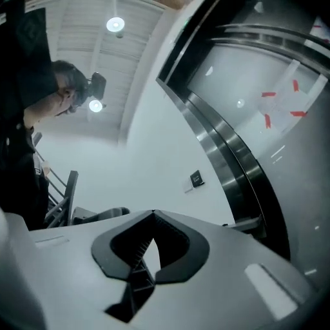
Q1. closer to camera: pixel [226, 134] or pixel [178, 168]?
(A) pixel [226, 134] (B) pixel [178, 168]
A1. (A) pixel [226, 134]

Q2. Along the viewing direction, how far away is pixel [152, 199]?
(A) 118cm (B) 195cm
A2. (A) 118cm

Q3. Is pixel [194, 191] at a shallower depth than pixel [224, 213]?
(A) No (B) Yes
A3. (A) No

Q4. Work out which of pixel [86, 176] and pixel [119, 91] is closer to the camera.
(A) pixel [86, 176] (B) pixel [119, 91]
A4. (A) pixel [86, 176]

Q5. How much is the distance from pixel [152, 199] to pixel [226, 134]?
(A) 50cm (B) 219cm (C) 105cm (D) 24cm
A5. (C) 105cm

